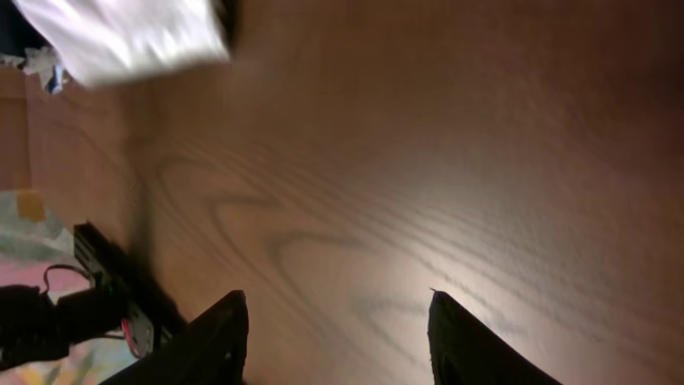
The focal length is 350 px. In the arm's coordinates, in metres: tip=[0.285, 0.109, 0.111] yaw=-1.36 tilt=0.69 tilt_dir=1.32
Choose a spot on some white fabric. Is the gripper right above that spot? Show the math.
White fabric: pixel (122, 41)
Where the gripper would land: (470, 228)
Error right in the picture ≈ -0.298 m
Error up in the picture ≈ 0.137 m
Picture right, in the arm's axes = (cos(yaw), sin(yaw)) = (cos(-1.36), sin(-1.36)) = (0.209, -0.978)
Picture up, in the arm's axes = (-sin(yaw), cos(yaw)) = (0.978, 0.209)
Move = error right · picture right + error up · picture up = -0.298 · (0.209, -0.978) + 0.137 · (0.978, 0.209) = (0.072, 0.320) m
Target = tip + move = (0.285, 0.109) + (0.072, 0.320) = (0.357, 0.429) m
Distance to move = √(0.072² + 0.320²) = 0.328 m
Lined up (within 0.02 m)? 0.328 ≥ 0.02, so no
